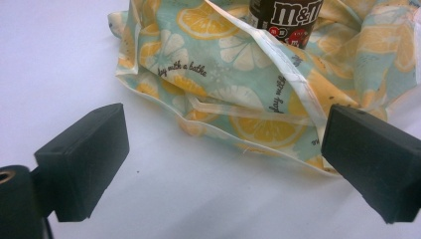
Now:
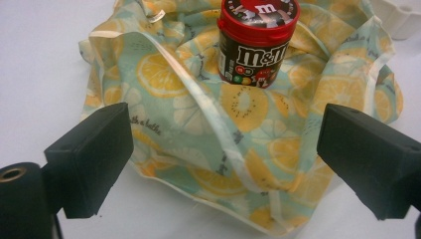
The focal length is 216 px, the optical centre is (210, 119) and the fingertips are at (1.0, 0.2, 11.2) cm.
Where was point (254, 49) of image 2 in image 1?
[290, 4]
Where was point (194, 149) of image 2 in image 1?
[243, 87]
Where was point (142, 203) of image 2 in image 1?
[182, 158]
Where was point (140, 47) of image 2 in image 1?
[177, 4]
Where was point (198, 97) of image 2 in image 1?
[249, 30]
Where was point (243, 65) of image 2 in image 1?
[278, 25]
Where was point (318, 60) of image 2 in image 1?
[347, 28]
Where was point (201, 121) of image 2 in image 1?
[251, 55]
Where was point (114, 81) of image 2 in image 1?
[151, 37]
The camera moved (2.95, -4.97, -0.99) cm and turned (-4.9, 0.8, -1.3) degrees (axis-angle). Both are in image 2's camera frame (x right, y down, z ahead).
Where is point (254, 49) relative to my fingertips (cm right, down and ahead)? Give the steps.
Same point in image 1: (290, 4)
Lens distortion: small
Corrected for the turn = (290, 4) rotated by (4.9, -0.8, 1.3) degrees = (293, -18)
Disparity in y = -18 - 49 = -67 px
Pixels from centre = -18 - 119 = -137 px
Depth = (focal length * move down - pixels from centre * move ahead) / disparity = (216 * (-4.97) - (-137) * (-0.99)) / (-67) = (-1073.52 - 135.63) / (-67) = -1209.15 / (-67) = 18.0 cm
Right of the camera = (x - centre x) * depth / focal length = (254 - 210) * 18.0 / 216 = 3.7 cm
Down from the camera = (y - centre y) * depth / focal length = (49 - 119) * 18.0 / 216 = -5.8 cm
From the fingertips = (right, down, depth) - fingertips = (3.7, -5.8, 18.0) - (1.0, 0.2, 11.2) = (2.7, -6.0, 6.8) cm
If I closed now, would that point be between the fingertips? no
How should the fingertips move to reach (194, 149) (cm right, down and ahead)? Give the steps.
Same point in image 1: (243, 87)
Lens distortion: small
Corrected for the turn = (243, 87) rotated by (4.9, -0.8, 1.3) degrees = (241, 69)
Disparity in y = 69 - 149 = -80 px
Pixels from centre = 69 - 119 = -50 px
Depth = (focal length * move down - pixels from centre * move ahead) / disparity = (216 * (-4.97) - (-50) * (-0.99)) / (-80) = (-1073.52 - 49.5) / (-80) = -1123.02 / (-80) = 14.0 cm
Right of the camera = (x - centre x) * depth / focal length = (194 - 210) * 14.0 / 216 = -1.0 cm
Down from the camera = (y - centre y) * depth / focal length = (149 - 119) * 14.0 / 216 = 1.9 cm
From the fingertips = (right, down, depth) - fingertips = (-1.0, 1.9, 14.0) - (1.0, 0.2, 11.2) = (-2.0, 1.7, 2.8) cm
If I closed now, would that point be between the fingertips? no
